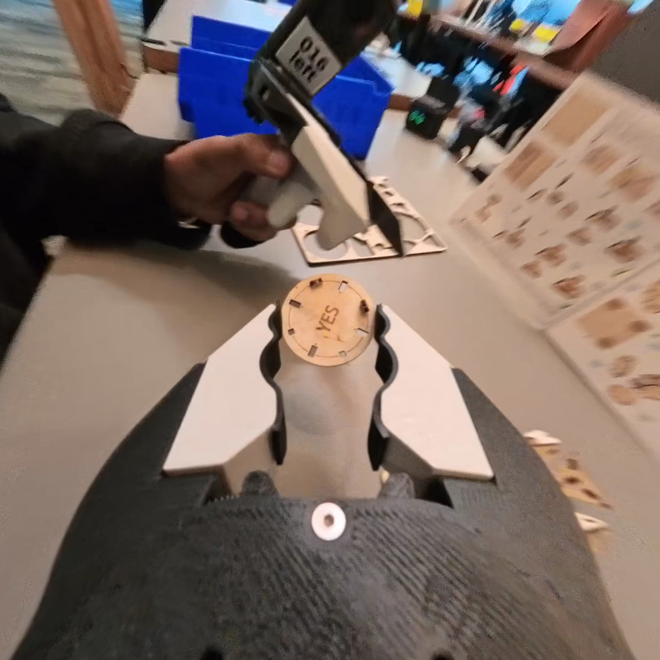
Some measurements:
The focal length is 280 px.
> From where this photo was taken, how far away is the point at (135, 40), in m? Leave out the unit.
2.696
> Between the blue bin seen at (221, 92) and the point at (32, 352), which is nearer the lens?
point at (32, 352)
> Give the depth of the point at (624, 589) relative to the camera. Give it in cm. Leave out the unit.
17.0
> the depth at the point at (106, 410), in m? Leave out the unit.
0.175
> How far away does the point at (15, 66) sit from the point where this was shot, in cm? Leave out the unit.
209.7
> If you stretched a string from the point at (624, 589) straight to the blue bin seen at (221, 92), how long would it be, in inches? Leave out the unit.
23.5
